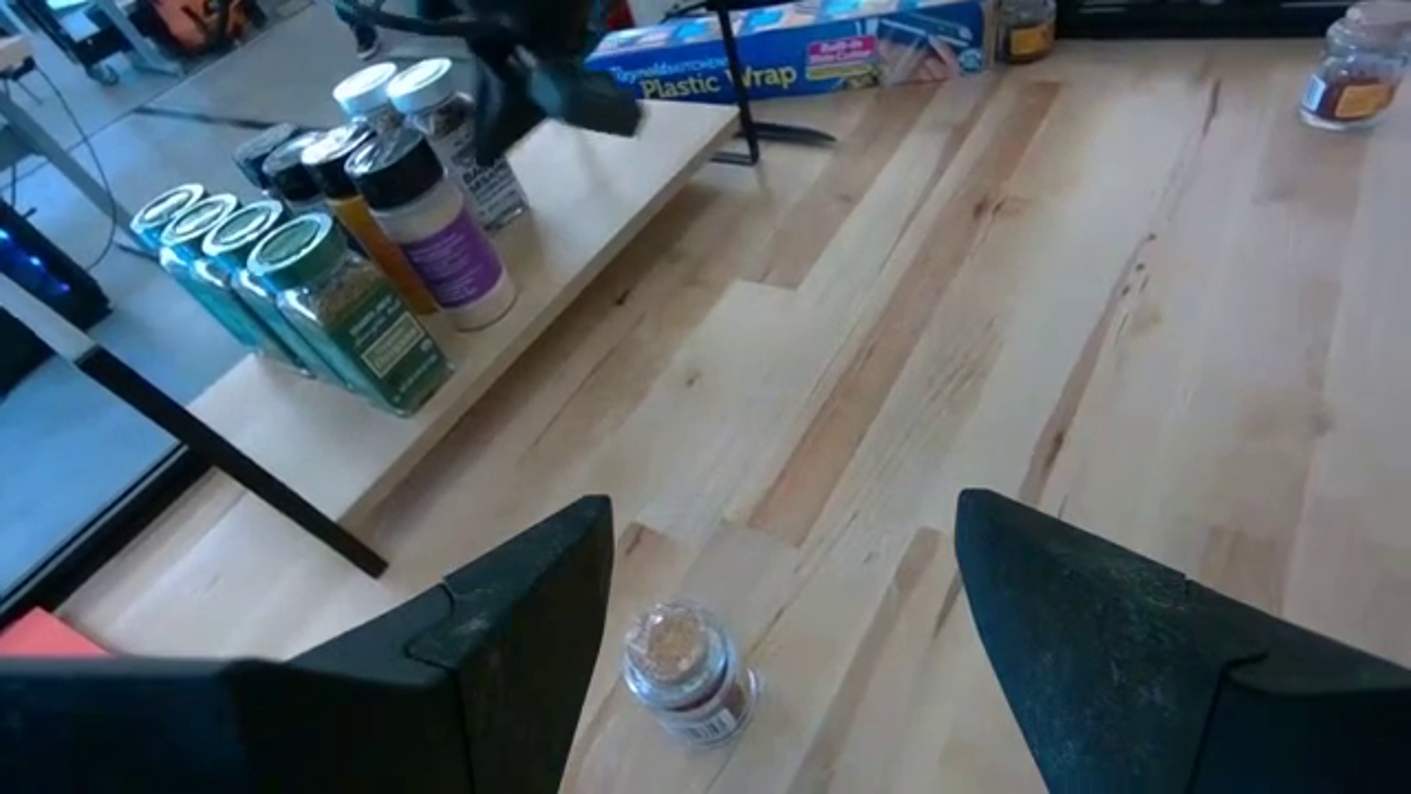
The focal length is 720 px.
Q1. The spice jar at (437, 109) would end up on which side, right or left, if the picture were turned through 180°?
A1. right

Q2. From the viewpoint of someone looking back toward the camera, is the spice jar at (437, 109) on their right or left?
A2. right

